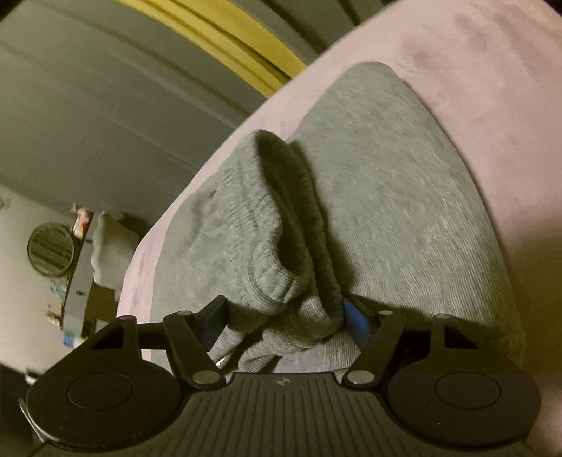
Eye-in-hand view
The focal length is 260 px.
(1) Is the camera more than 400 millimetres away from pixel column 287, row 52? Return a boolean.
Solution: True
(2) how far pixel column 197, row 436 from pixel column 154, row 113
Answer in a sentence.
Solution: The segment joining pixel column 197, row 436 and pixel column 154, row 113 has a length of 1222 millimetres.
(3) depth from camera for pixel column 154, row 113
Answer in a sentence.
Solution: Pixel column 154, row 113 lies at roughly 939 millimetres from the camera.
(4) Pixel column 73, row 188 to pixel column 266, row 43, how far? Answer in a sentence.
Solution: From pixel column 73, row 188 to pixel column 266, row 43 it is 1236 millimetres.
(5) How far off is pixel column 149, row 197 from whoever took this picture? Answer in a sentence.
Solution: The distance from the camera to pixel column 149, row 197 comes out to 1306 millimetres.
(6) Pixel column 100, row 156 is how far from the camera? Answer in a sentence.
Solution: As far as I can tell, pixel column 100, row 156 is 1012 millimetres from the camera.
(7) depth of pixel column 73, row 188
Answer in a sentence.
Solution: From where the picture was taken, pixel column 73, row 188 is about 1092 millimetres away.
